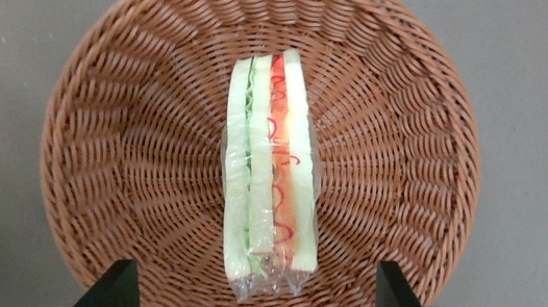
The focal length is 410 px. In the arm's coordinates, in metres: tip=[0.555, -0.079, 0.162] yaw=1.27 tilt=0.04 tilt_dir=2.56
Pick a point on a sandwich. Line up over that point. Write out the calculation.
Sandwich: at (270, 176)
Where the gripper would land: (265, 231)
Error right in the picture ≈ 0.002 m
Error up in the picture ≈ 0.026 m
Picture right, in the arm's axes = (cos(yaw), sin(yaw)) = (cos(1.27), sin(1.27)) = (0.296, 0.955)
Picture up, in the arm's axes = (-sin(yaw), cos(yaw)) = (-0.955, 0.296)
Move = error right × picture right + error up × picture up = 0.002 × (0.296, 0.955) + 0.026 × (-0.955, 0.296) = (-0.024, 0.010) m
Target = tip + move = (0.555, -0.079) + (-0.024, 0.010) = (0.531, -0.069) m
Length of the move = √((-0.024)² + 0.010²) = 0.026 m
Already lined up (within 0.02 m)? 0.026 ≥ 0.02, so no
